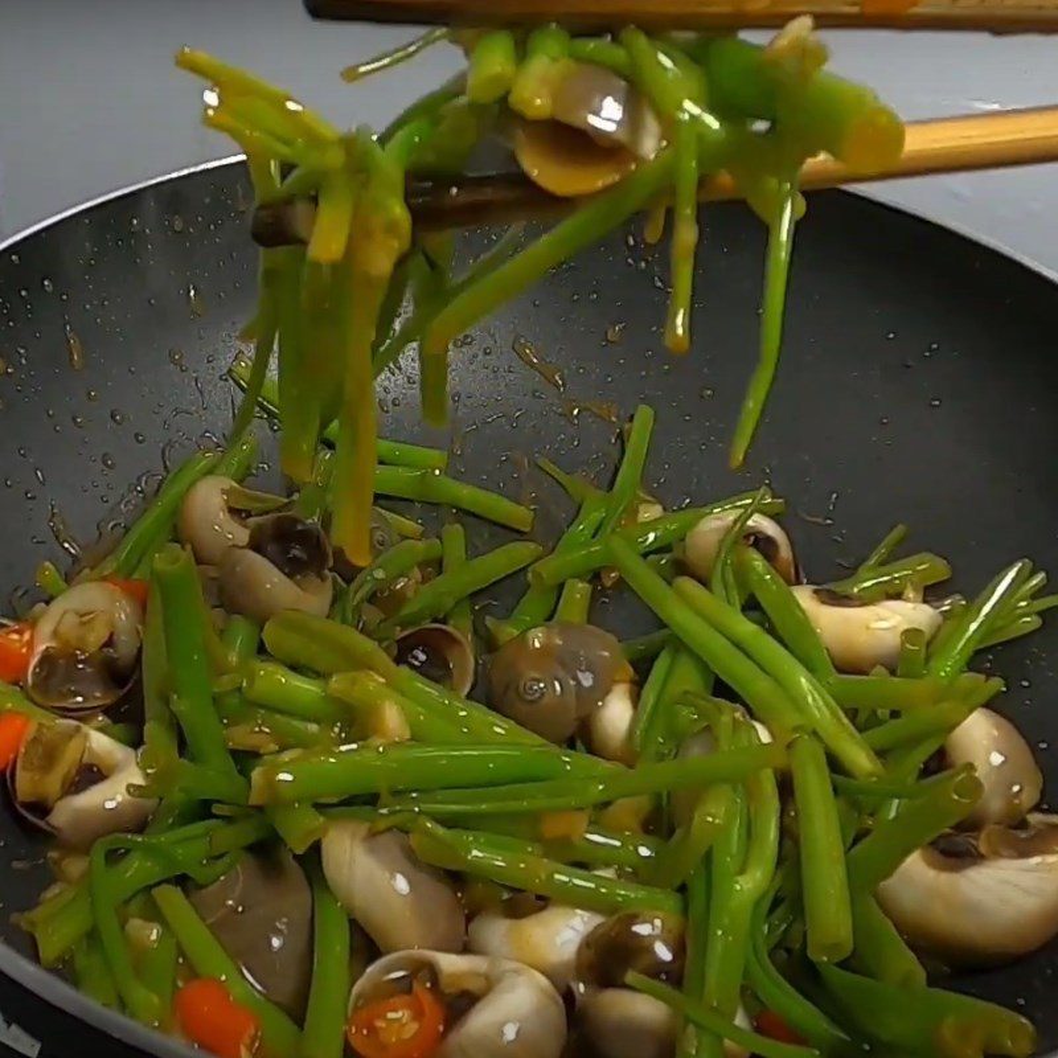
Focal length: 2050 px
<question>To grasp the cooked snail seen at (564, 683), what opening width is needed?</question>
<answer>Approx. 1.1 inches</answer>
<question>How far is the cooked snail seen at (564, 683) from where the picture was taken?</question>
<answer>Approx. 14.6 inches</answer>
